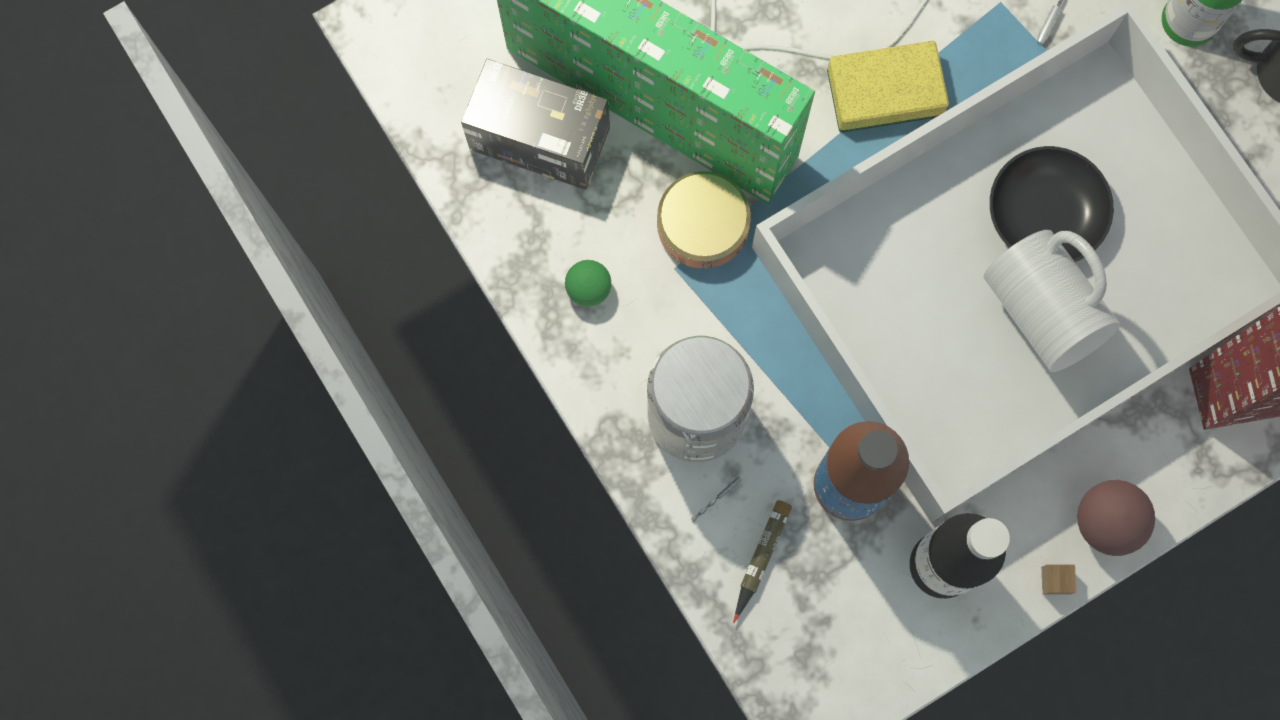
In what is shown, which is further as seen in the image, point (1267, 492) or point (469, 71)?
point (1267, 492)

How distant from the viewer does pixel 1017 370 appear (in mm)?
1663

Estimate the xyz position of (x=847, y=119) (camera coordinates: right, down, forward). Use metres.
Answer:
(0.190, -0.221, 1.681)

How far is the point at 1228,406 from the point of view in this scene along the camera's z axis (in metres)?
1.580

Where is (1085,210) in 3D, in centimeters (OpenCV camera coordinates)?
(41.0, -13.8, 168.7)

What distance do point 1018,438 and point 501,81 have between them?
1.853 ft

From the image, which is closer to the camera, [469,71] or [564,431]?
[469,71]

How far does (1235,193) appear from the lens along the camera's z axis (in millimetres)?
1659

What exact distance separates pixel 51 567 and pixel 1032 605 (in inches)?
53.07

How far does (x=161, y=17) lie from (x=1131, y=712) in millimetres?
1598

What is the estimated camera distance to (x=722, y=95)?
1.532 m

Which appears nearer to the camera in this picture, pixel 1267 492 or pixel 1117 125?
pixel 1117 125

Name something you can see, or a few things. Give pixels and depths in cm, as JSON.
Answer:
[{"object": "ball", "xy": [588, 283], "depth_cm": 164.3}, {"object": "sponge", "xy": [887, 86], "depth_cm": 168.7}]

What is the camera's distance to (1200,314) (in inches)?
65.85

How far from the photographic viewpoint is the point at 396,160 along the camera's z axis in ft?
8.173

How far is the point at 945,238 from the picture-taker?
1.688 m

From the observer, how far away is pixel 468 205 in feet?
5.585

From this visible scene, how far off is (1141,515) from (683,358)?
422 millimetres
